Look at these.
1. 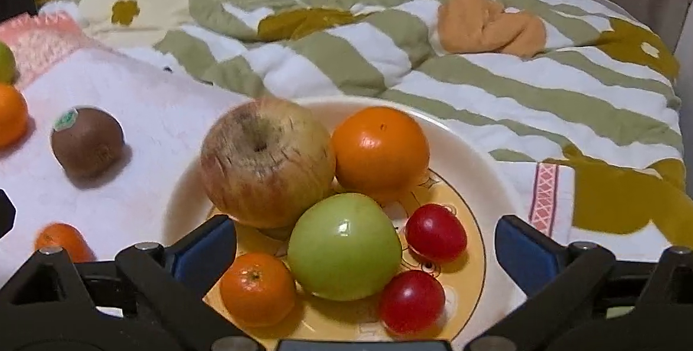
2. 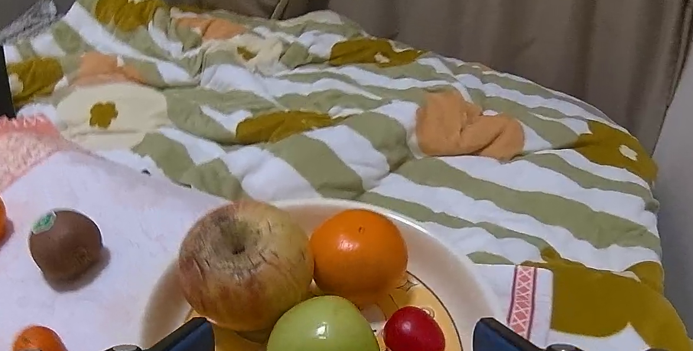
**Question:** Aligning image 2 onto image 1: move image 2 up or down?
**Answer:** Up.

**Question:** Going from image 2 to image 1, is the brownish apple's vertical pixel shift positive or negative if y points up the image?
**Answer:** Positive.

